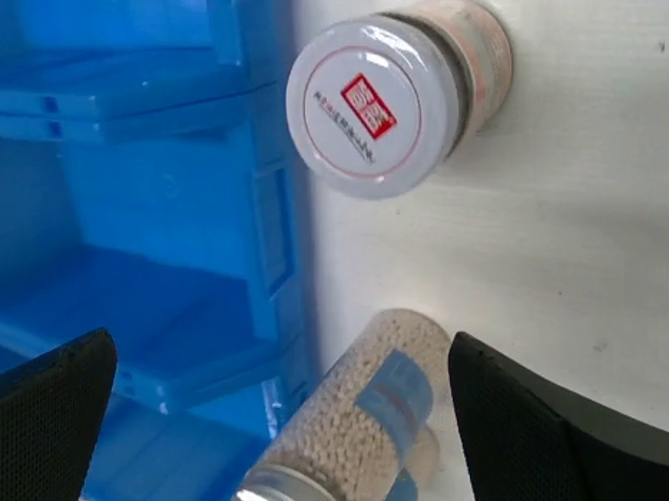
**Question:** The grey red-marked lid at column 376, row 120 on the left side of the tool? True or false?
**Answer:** false

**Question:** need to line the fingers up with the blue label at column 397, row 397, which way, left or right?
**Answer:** right

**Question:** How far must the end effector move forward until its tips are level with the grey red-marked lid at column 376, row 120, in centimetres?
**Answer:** 8.0

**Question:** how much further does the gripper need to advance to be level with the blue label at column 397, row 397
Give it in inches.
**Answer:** 2.0

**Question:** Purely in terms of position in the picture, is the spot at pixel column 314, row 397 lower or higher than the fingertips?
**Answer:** lower

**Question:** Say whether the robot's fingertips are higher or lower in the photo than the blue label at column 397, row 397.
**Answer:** higher

